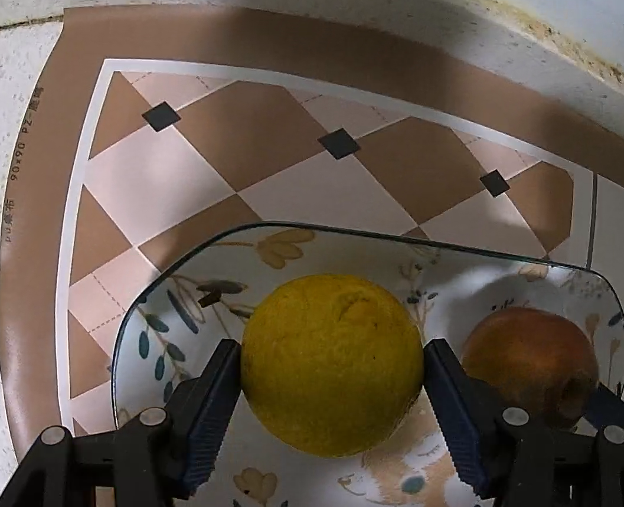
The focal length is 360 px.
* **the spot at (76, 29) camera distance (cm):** 13.4
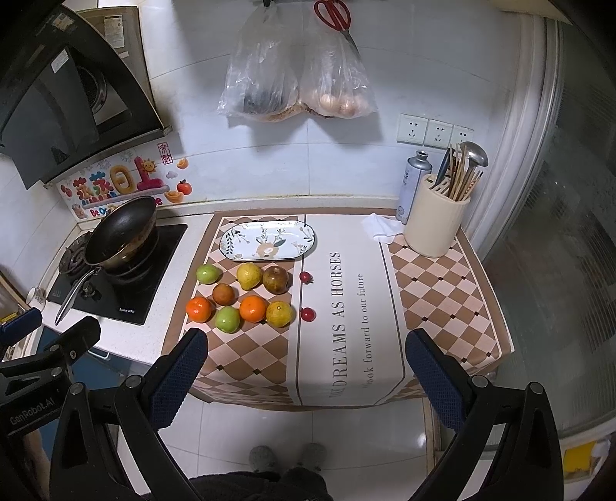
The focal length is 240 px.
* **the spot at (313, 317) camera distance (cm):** 51.4
